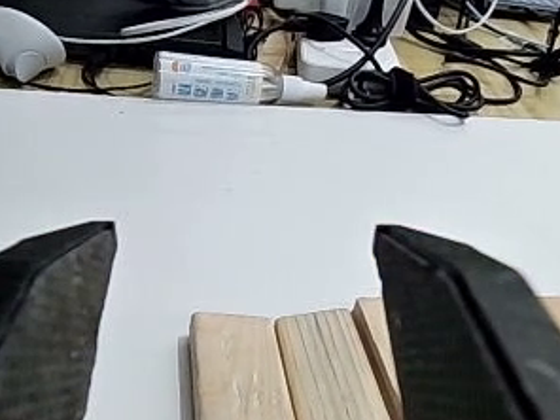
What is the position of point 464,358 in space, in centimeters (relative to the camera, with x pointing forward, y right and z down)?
(6.7, 2.1, 1.7)

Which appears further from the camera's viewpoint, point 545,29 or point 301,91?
point 545,29

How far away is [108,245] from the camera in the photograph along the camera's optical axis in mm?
96

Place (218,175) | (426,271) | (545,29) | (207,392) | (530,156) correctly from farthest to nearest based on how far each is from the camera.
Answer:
(545,29) → (530,156) → (218,175) → (207,392) → (426,271)

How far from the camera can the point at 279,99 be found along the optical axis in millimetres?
462

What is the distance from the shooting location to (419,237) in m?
0.092

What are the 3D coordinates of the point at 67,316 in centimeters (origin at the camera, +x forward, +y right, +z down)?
(7.7, -3.0, 1.5)

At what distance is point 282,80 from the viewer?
1.504ft

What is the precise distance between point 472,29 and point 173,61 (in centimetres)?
43.0

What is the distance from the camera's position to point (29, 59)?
1.409 ft

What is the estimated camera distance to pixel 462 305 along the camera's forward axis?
0.227 ft

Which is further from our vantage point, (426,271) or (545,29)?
(545,29)

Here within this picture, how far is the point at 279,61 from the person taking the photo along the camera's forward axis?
0.537m

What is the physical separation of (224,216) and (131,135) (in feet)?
0.350

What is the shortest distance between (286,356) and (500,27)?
0.647 m

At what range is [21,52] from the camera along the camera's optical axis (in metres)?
0.426

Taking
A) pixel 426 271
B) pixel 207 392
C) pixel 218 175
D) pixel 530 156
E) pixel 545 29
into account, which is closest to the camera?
pixel 426 271

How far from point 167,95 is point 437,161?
207mm

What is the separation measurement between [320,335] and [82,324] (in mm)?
172

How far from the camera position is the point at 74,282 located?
0.263 ft

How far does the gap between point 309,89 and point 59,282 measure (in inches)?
16.18

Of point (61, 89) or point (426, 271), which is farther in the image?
point (61, 89)

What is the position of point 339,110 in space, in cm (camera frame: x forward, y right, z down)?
(46.7, 4.7, -8.0)
